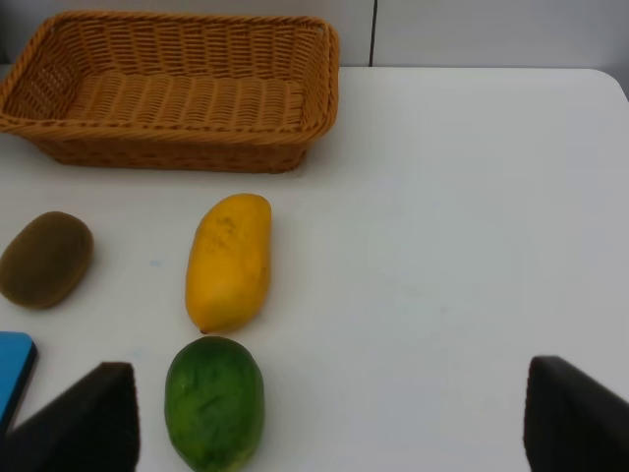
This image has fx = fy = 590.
closer to camera (the spot at (241,70) vs the spot at (511,422)):
The spot at (511,422)
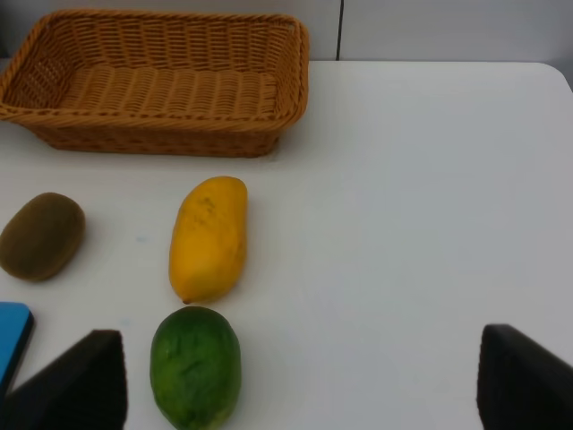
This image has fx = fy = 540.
closer to camera (the mango near (208,236) vs the spot at (558,202)):
The mango near (208,236)
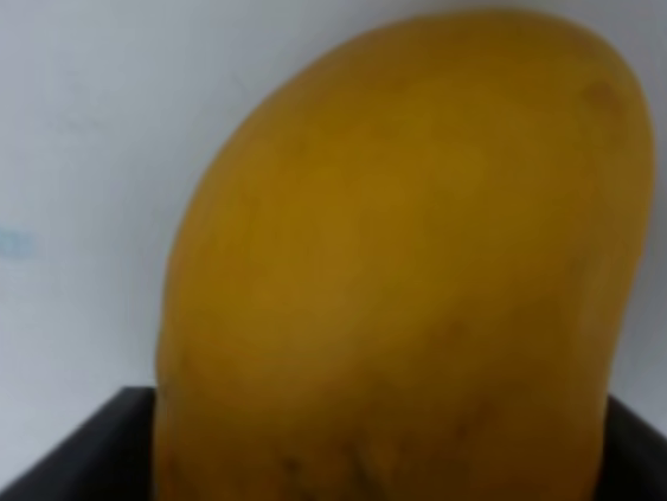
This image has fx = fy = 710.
closer to camera (the orange-yellow mango near (408,274) vs the spot at (20,31)):
The orange-yellow mango near (408,274)
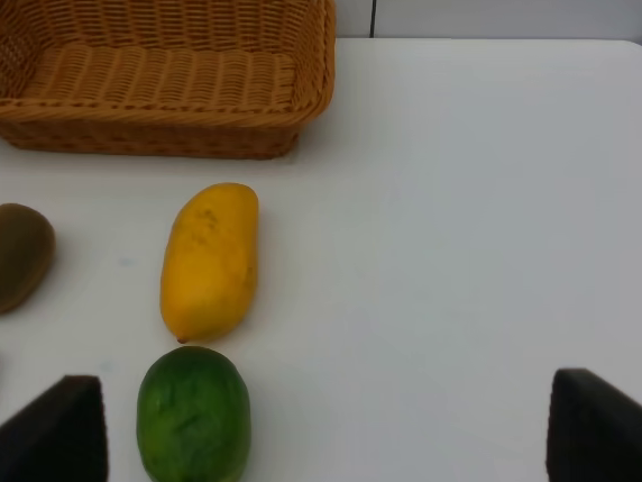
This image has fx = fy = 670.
closer to camera (the tan basket near (140,130) vs the mango near (209,258)):
The mango
